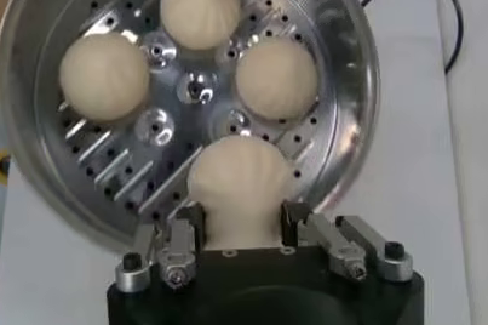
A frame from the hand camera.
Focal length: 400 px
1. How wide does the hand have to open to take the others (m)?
0.073 m.
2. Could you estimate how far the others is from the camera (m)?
0.323 m.
